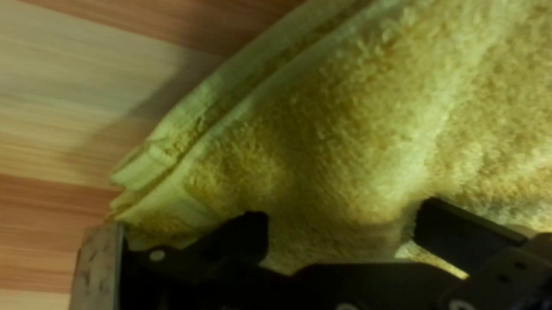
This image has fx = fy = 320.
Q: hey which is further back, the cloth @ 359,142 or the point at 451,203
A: The point at 451,203.
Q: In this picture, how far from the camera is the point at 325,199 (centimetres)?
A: Approximately 12.1 centimetres.
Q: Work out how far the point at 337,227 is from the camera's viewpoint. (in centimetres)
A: Approximately 12.8 centimetres.
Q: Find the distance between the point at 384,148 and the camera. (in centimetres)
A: Approximately 11.1 centimetres.
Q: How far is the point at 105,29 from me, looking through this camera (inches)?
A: Approximately 3.8 inches.
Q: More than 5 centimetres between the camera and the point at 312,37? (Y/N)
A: Y.
